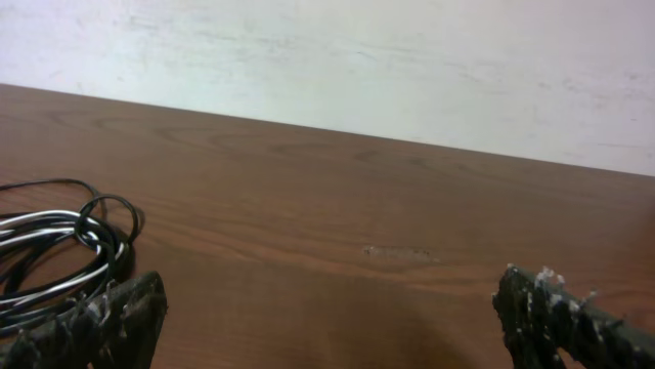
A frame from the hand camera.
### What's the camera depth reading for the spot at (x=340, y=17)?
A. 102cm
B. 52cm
B

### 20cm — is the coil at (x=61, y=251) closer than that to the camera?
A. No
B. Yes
A

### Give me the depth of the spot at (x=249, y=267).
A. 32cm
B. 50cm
A

